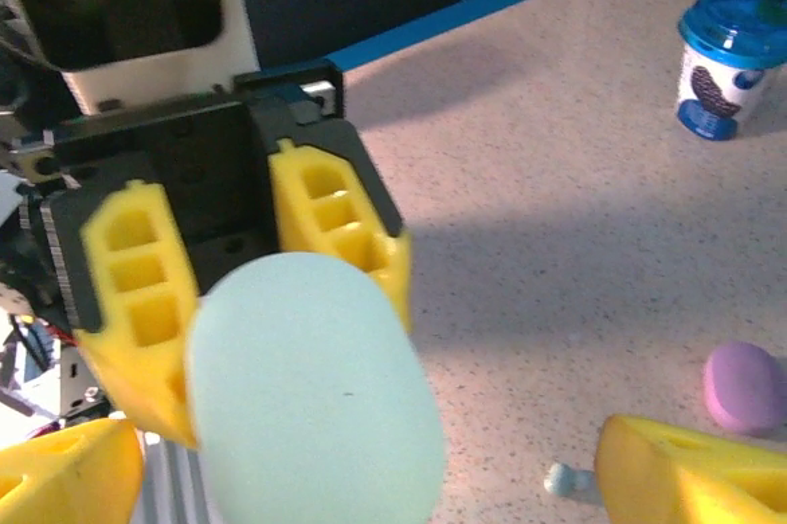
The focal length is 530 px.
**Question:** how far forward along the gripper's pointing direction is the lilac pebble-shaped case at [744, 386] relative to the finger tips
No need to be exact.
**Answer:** 0.19m.

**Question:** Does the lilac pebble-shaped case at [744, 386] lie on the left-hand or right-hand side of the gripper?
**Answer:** Right.

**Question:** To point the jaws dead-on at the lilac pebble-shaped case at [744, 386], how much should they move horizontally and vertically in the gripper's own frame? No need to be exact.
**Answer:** 0.24m to the right; 0.15m down.

